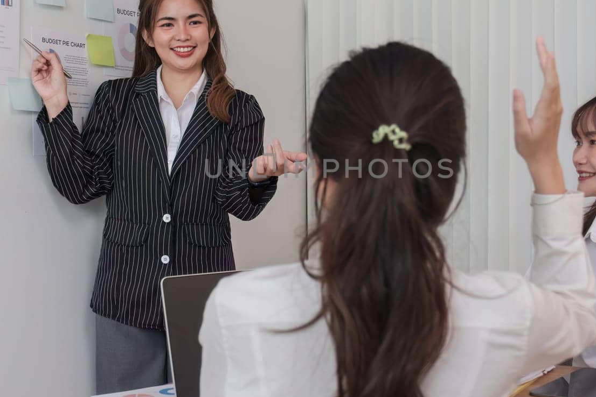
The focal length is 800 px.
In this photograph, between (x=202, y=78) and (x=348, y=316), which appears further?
(x=202, y=78)

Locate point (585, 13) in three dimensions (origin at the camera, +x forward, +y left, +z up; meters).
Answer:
(3.31, -1.22, 0.79)

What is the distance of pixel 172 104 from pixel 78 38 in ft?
1.28

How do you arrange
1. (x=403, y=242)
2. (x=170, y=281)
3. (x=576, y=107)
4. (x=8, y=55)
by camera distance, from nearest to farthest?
(x=403, y=242) → (x=170, y=281) → (x=8, y=55) → (x=576, y=107)

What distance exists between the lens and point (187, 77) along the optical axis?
2616 mm

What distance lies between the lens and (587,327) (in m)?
1.13

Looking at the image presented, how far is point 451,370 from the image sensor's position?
39.7 inches

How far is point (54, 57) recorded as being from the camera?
2.46 m

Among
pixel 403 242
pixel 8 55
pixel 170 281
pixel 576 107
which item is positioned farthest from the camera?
pixel 576 107

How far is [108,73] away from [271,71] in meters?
1.08

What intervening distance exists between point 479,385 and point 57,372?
6.17 feet

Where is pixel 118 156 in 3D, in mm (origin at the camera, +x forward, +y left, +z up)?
(2521, 563, 133)

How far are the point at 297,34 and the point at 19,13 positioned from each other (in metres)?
1.69

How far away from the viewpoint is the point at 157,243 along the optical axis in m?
2.46

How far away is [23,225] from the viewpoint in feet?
8.06

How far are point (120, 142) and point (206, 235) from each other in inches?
15.7

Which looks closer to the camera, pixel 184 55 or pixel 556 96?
pixel 556 96

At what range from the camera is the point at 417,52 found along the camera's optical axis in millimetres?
1010

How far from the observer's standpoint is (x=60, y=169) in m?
2.41

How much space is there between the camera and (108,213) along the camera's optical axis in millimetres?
2581

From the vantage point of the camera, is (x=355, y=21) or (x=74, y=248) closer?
(x=74, y=248)

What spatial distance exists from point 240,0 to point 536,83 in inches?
53.1

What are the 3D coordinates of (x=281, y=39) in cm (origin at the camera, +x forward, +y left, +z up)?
(374, 8, 75)
